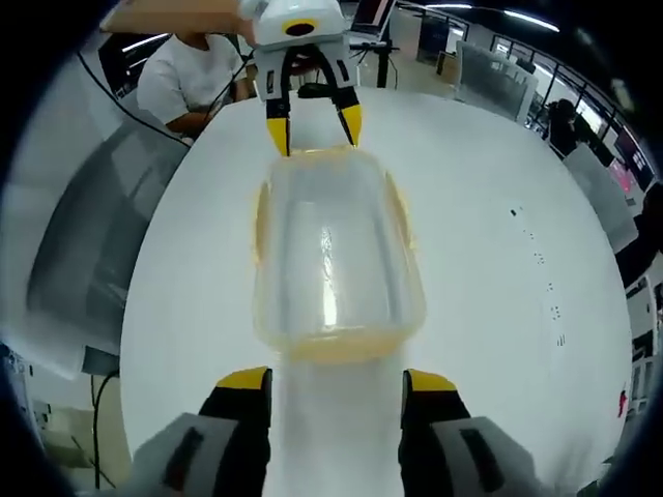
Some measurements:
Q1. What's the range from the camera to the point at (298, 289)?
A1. 209 millimetres

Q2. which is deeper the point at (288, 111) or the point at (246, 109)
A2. The point at (246, 109)

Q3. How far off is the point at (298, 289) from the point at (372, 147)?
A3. 254 millimetres

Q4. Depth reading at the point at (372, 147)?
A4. 311 millimetres

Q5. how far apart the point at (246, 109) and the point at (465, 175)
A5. 531 millimetres

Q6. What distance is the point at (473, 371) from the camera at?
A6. 163 millimetres

